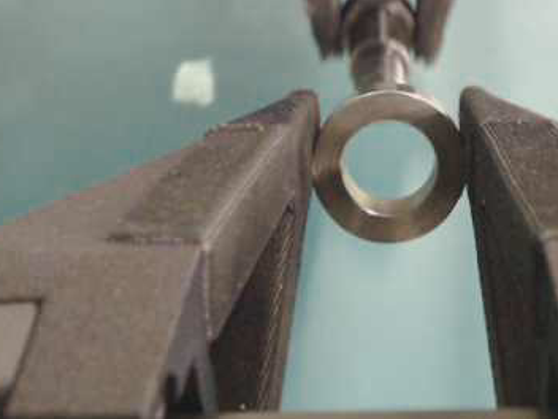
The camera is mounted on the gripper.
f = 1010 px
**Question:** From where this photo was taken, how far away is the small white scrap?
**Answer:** Approx. 32 cm.

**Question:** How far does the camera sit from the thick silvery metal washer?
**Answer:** Approx. 32 cm.

